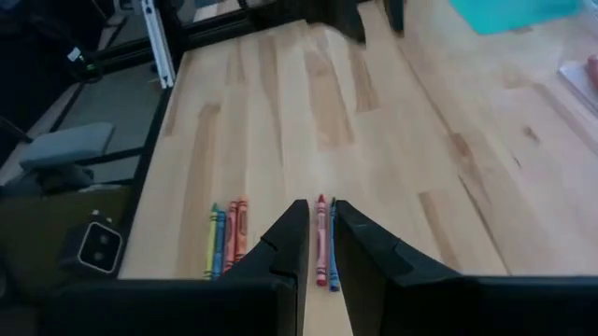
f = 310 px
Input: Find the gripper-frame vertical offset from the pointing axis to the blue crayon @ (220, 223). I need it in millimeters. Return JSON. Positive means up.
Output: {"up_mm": -114}
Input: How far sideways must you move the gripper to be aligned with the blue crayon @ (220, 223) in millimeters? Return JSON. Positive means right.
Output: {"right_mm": -90}
